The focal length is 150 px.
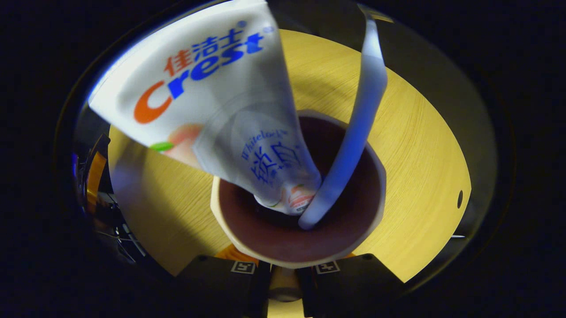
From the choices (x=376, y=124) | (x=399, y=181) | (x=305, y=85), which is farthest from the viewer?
(x=305, y=85)

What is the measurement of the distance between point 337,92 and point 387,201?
188mm

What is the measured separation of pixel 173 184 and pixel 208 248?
0.115m

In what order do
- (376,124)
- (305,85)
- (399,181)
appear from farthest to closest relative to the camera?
(305,85) → (376,124) → (399,181)

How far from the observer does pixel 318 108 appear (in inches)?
6.94

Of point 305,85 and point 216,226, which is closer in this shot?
point 216,226

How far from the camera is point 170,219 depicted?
0.487ft

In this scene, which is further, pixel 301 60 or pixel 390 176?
pixel 301 60

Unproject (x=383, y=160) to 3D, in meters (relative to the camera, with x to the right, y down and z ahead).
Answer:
(0.129, -0.004, 0.153)

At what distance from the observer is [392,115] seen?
16.8cm

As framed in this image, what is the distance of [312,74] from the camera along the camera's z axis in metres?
0.192

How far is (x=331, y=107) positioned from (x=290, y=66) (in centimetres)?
12.6

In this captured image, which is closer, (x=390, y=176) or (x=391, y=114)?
(x=390, y=176)

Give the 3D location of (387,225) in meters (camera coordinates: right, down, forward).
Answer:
(0.135, 0.091, 0.133)

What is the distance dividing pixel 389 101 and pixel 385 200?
0.620 feet

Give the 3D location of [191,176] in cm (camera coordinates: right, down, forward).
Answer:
(-12.4, 1.9, 16.2)

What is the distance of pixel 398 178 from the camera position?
14.6cm

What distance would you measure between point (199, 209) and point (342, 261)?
0.171m

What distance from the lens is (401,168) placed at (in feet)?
0.487

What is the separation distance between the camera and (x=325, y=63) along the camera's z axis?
20.0 centimetres

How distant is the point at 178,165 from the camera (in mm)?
166

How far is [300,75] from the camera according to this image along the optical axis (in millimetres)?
192

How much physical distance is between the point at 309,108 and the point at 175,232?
0.946ft
